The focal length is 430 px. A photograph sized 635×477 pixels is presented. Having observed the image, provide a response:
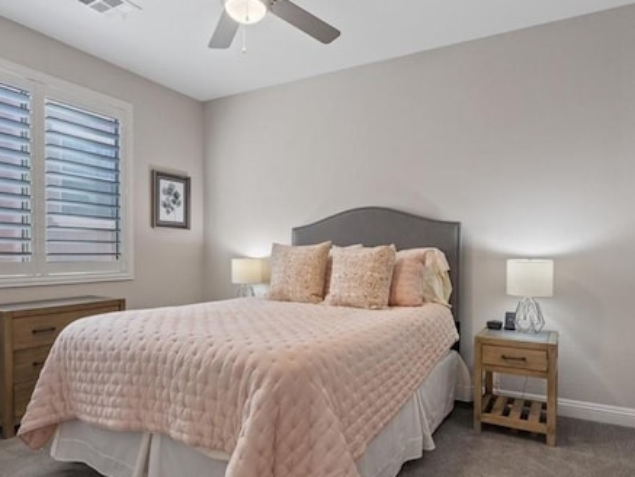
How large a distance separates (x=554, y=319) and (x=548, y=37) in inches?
78.2

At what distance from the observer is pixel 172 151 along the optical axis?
447 cm

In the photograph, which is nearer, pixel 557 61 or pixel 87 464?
pixel 87 464

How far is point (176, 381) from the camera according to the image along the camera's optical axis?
67.1 inches

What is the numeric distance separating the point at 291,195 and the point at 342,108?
0.93 meters

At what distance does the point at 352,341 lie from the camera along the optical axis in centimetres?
183

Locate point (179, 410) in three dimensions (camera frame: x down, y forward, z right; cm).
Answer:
(67, 168, -54)

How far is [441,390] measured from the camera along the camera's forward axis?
107 inches

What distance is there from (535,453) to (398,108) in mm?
2683

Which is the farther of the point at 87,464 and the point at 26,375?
the point at 26,375

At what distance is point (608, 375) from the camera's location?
2.80 m

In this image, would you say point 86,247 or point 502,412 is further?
point 86,247

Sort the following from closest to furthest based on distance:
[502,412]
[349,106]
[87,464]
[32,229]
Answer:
[87,464] → [502,412] → [32,229] → [349,106]

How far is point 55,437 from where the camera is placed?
219cm

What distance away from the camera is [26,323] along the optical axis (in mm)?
2794

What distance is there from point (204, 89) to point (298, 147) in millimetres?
1191

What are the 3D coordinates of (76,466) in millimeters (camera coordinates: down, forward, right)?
(1209, 2284, -1277)

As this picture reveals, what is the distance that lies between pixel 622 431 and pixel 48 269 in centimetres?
416

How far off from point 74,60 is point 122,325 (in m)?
2.59

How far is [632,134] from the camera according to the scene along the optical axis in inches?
110

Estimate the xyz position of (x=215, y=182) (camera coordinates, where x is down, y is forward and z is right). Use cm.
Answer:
(-59, 473, -109)

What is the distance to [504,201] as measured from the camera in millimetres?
3179

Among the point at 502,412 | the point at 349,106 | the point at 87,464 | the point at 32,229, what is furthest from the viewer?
the point at 349,106
